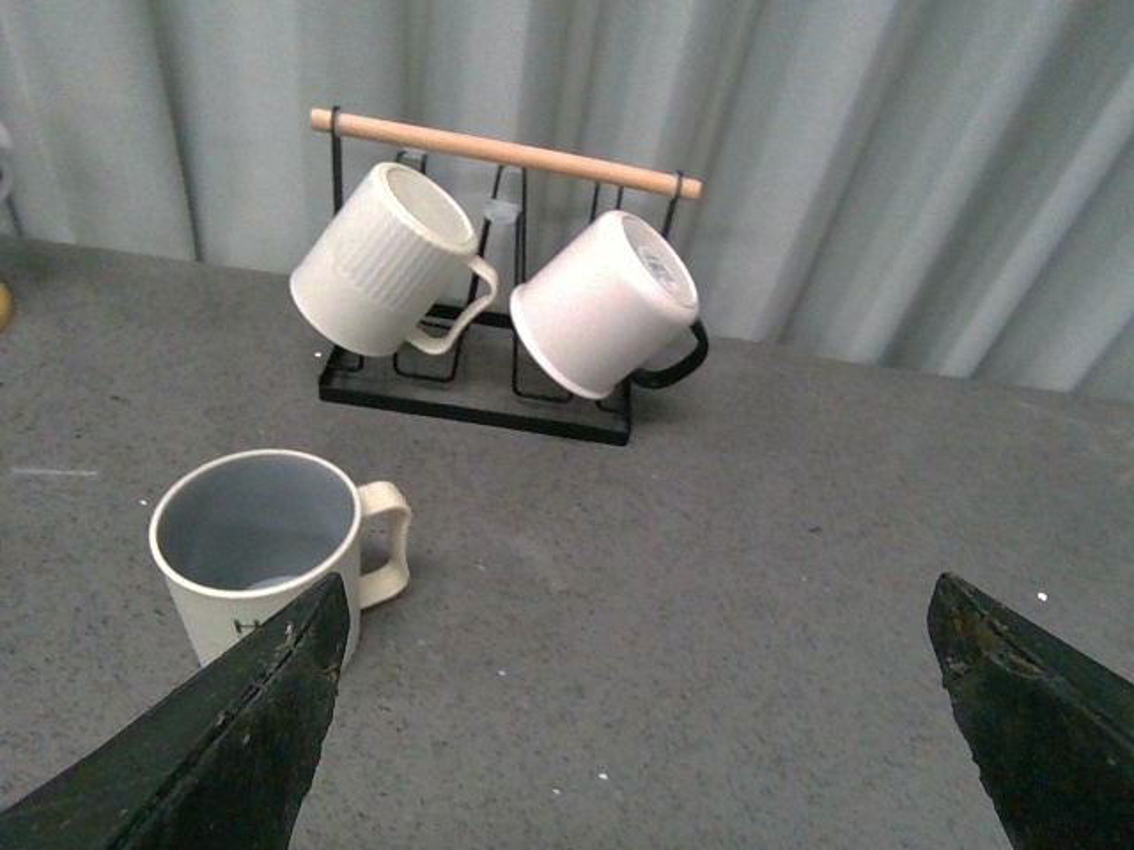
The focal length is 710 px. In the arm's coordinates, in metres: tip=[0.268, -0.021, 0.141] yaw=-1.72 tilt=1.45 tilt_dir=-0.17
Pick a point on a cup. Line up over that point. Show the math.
Cup: pixel (399, 239)
Going straight down, the gripper lands: below the picture
Offset right in the picture ≈ -0.094 m
Offset up in the picture ≈ 0.322 m
Picture right, in the arm's axes = (cos(yaw), sin(yaw)) = (cos(-1.72), sin(-1.72)) = (-0.149, -0.989)
Picture up, in the arm's axes = (-sin(yaw), cos(yaw)) = (0.989, -0.149)
Move = offset right × picture right + offset up × picture up = -0.094 × (-0.149, -0.989) + 0.322 × (0.989, -0.149) = (0.332, 0.045) m
New position = tip + move = (0.268, -0.021) + (0.332, 0.045) = (0.600, 0.024) m
Distance to move = √(0.332² + 0.045²) = 0.335 m
Lined up already (within 0.02 m)? 0.335 ≥ 0.02, so no
